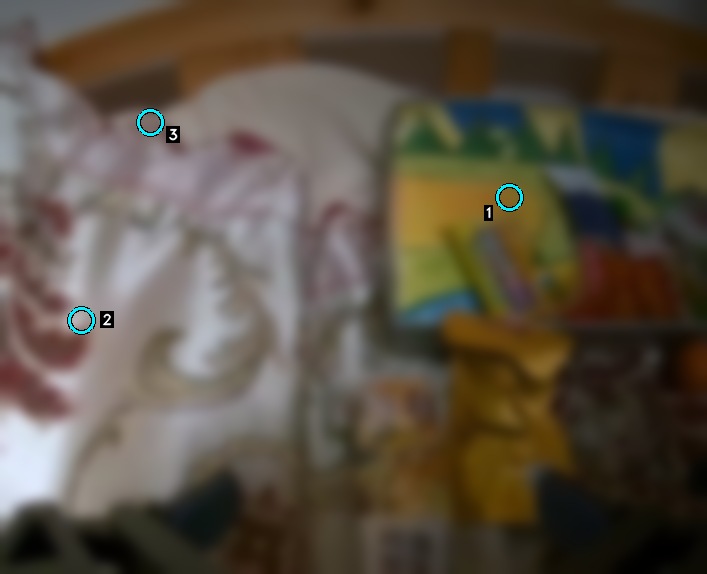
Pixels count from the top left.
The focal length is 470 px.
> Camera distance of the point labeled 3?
0.328 meters
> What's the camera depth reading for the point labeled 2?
0.226 meters
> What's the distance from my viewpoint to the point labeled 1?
0.350 meters
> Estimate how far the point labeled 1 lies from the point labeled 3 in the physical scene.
0.287 meters
